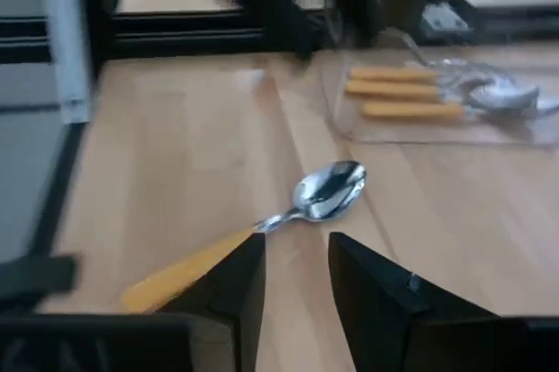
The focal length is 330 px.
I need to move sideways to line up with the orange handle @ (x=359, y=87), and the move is 8.4 centimeters to the right.
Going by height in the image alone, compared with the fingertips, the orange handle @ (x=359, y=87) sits higher.
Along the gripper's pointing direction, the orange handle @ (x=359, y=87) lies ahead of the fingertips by 25.6 centimeters.
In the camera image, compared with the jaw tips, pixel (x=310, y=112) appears higher.
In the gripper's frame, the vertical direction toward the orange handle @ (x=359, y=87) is up.
